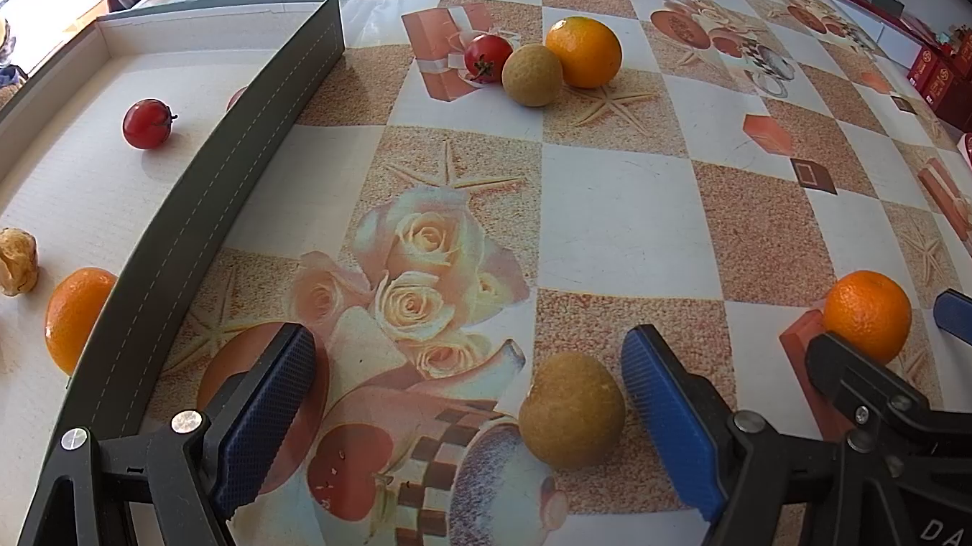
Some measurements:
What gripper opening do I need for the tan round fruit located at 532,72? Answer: 2.5 cm
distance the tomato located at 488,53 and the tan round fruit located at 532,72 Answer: 2.5 cm
